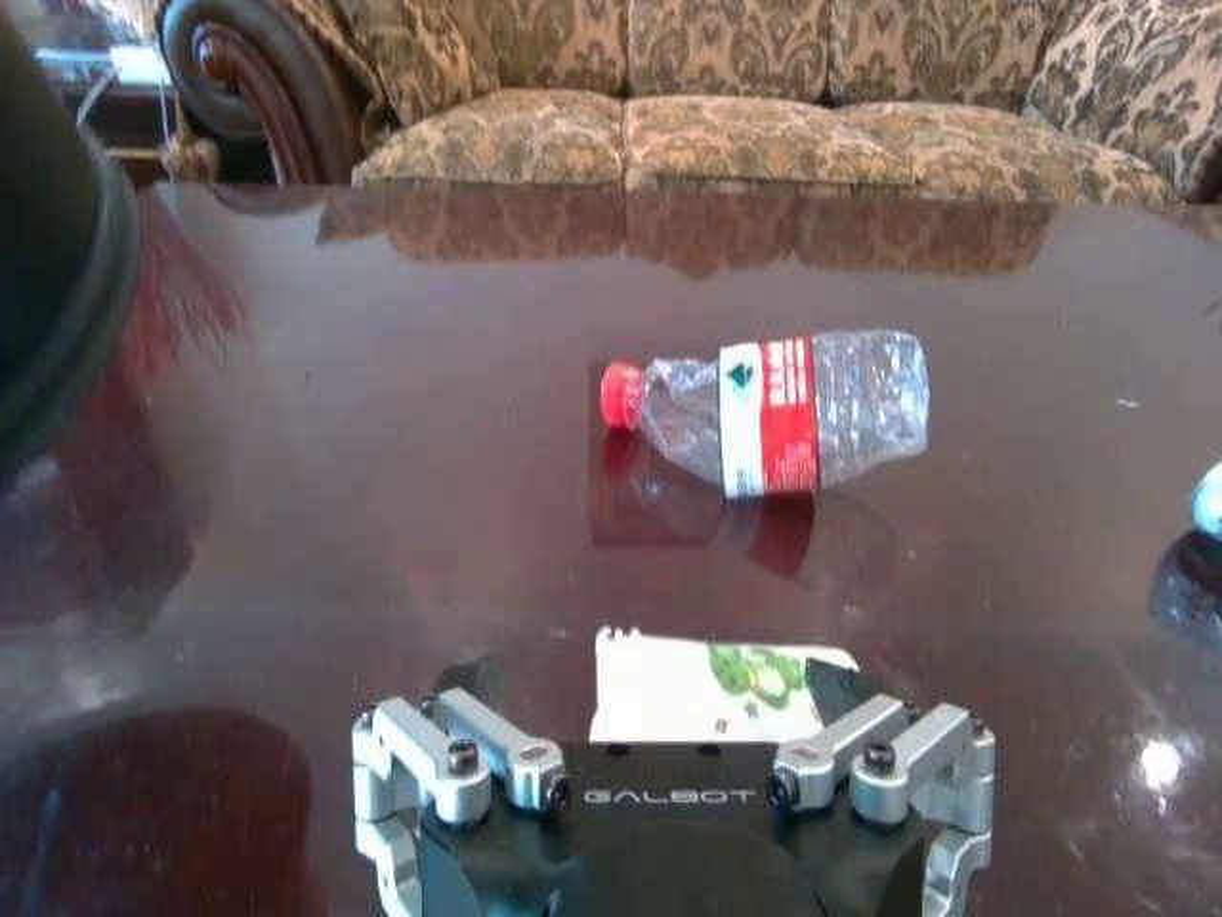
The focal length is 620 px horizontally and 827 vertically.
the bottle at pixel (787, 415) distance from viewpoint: 374 millimeters
